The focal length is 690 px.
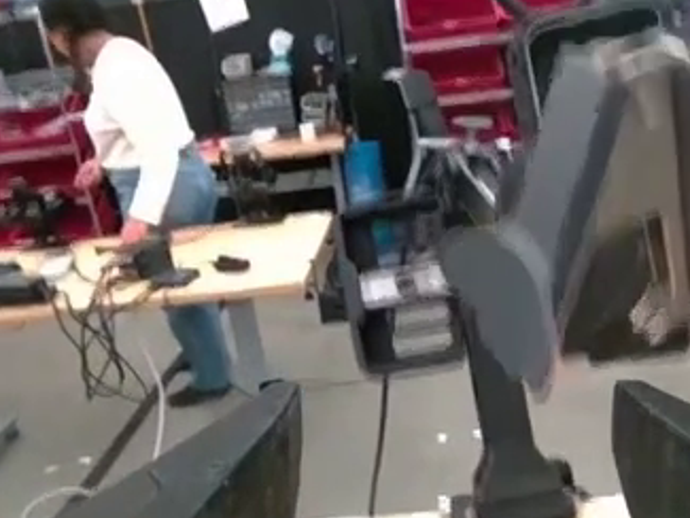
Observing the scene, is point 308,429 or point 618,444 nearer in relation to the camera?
point 618,444

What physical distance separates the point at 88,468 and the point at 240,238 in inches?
42.91

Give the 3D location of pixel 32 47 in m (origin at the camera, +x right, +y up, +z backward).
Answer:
(-2.172, 1.472, -5.076)

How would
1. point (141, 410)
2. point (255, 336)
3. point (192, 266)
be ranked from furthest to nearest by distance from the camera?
1. point (141, 410)
2. point (255, 336)
3. point (192, 266)

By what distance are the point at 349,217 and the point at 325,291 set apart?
1.889 metres

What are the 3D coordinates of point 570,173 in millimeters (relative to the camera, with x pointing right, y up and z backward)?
(34, 13, -103)

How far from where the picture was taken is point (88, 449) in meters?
2.777

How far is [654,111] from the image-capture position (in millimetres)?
101

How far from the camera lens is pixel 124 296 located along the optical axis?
201.1cm

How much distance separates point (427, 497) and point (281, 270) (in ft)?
2.873

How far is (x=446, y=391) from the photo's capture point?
9.096ft

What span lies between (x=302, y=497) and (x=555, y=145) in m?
2.326

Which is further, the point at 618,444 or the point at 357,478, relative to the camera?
the point at 357,478

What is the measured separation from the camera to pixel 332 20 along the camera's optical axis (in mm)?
4861

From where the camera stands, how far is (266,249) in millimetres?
2248

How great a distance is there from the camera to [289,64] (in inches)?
194.46

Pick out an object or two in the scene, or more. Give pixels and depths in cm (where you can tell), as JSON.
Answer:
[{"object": "person", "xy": [141, 143]}, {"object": "remover", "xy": [618, 206], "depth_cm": 10.6}]

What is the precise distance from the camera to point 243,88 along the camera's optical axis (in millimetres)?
4960
